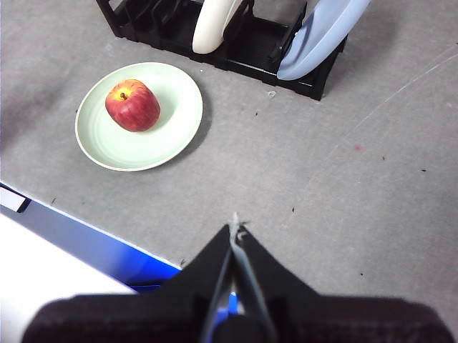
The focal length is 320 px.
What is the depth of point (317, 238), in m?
0.420
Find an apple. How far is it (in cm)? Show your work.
Location: (131, 103)
Endpoints: (117, 122), (149, 90)
Span in the image = sqrt((149 - 117)**2 + (122 - 90)**2) = 45 px
Physical span ~ 6.5 cm
Depth = focal length * physical span / span in the image = 320 * 6.5 / 45 = 46.2 cm
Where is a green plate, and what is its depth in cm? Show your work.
Location: (115, 148)
Endpoints: (77, 137), (200, 96)
Span in the image = sqrt((200 - 77)**2 + (137 - 96)**2) = 130 px
Physical span ~ 19.6 cm
Depth = focal length * physical span / span in the image = 320 * 19.6 / 130 = 48.2 cm
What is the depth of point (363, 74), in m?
0.517
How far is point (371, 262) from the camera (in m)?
0.401
